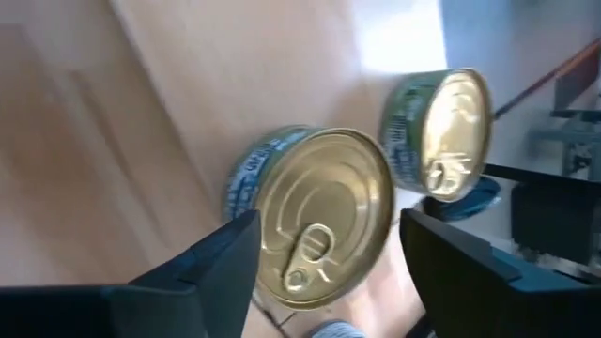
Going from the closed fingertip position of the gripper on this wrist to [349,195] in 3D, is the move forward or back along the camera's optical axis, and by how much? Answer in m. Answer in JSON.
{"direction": "forward", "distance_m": 0.036}

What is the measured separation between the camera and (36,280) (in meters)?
0.140

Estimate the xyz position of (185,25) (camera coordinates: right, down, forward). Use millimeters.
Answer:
(-47, -57, 119)

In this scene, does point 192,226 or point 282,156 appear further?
point 192,226

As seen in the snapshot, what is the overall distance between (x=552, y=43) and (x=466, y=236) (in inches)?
137.01

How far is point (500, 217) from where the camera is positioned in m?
2.679

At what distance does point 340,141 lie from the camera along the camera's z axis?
136 mm

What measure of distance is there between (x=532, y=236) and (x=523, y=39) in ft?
5.465

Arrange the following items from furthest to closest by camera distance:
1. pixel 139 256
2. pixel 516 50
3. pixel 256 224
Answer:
pixel 516 50
pixel 139 256
pixel 256 224

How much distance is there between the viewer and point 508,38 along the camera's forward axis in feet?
7.059

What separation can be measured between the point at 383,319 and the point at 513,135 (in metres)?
2.720

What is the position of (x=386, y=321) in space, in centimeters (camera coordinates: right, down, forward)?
(8.4, 15.7, 31.3)

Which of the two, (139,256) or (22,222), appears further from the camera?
(139,256)

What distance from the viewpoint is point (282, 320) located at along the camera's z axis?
232mm

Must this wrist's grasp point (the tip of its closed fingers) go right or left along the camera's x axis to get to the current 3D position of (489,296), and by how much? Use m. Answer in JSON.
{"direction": "right", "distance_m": 0.027}

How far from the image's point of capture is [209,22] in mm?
125

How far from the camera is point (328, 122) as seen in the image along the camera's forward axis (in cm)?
17.1

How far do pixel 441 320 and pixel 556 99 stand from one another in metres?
3.721

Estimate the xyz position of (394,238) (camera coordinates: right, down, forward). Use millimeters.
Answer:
(88, 68, 299)

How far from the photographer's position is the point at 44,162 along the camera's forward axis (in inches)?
5.29

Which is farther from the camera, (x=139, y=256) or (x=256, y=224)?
(x=139, y=256)

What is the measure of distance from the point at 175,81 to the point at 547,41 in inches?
131.96

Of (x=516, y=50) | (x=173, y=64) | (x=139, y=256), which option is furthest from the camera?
(x=516, y=50)

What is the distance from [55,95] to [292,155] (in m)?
0.109

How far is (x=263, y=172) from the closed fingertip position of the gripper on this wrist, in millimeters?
35

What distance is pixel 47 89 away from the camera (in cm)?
13.1

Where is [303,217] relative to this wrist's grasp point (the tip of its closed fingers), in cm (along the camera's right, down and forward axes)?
(-1.1, 0.2, 2.1)
